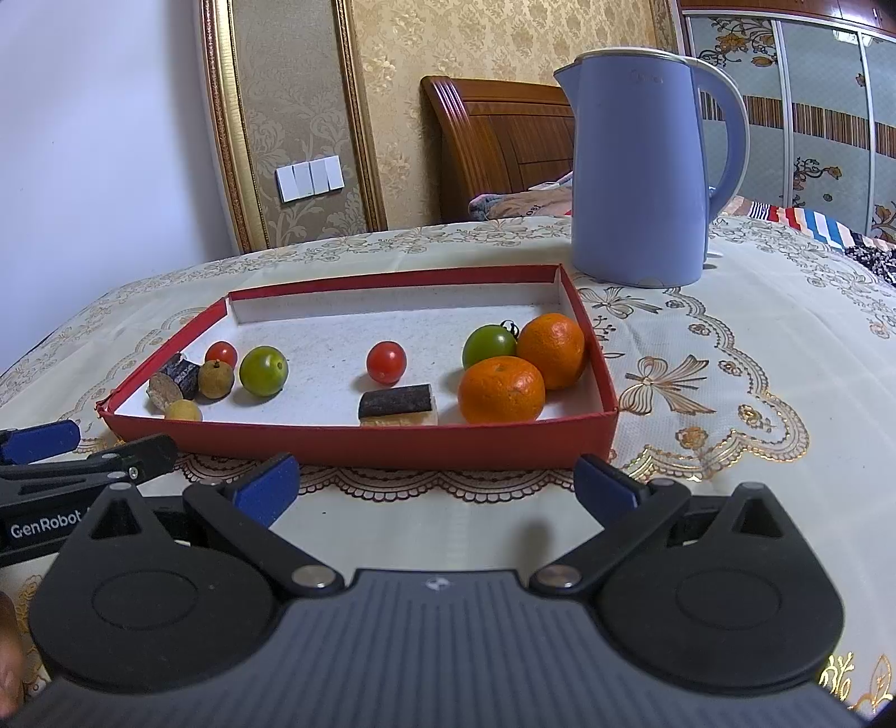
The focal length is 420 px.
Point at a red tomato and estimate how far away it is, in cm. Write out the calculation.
Location: (387, 362)
Opposite edges: (366, 363), (406, 363)
Span in the image = 406 − 366 = 40 px
True span ≈ 2.5 cm
Depth = focal length × true span / span in the image = 420 × 2.5 / 40 = 26.2 cm
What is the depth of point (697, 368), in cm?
23.4
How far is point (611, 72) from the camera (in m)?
0.288
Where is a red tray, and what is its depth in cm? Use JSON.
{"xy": [325, 325], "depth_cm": 35.6}
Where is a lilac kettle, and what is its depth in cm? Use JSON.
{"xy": [645, 205], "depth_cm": 33.0}
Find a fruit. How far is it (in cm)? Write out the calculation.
Location: (502, 387)
Opposite edges: (458, 391), (544, 388)
Span in the image = √((544 − 458)² + (391 − 388)²) = 86 px
True span ≈ 4.3 cm
Depth = focal length × true span / span in the image = 420 × 4.3 / 86 = 21.0 cm
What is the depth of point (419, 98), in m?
1.107
